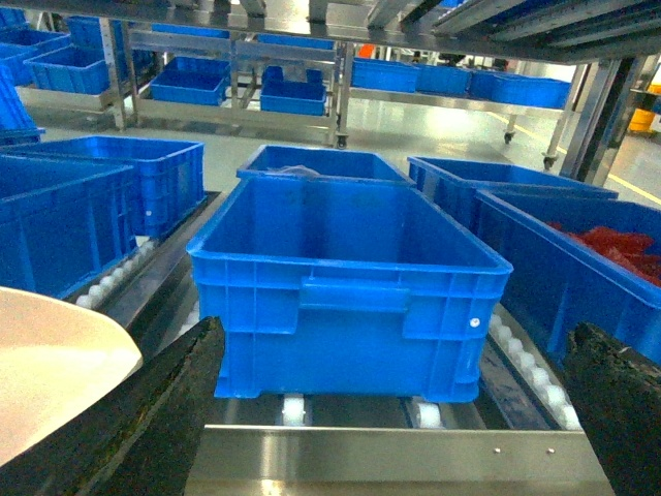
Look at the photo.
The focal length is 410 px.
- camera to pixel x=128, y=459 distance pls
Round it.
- I'd estimate 6 cm.
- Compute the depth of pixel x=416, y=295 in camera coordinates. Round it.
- Roughly 41 cm from the viewpoint.
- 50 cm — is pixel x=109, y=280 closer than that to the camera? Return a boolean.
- False
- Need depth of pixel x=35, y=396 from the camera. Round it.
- It's 25 cm away.
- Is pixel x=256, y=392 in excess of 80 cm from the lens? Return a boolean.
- False
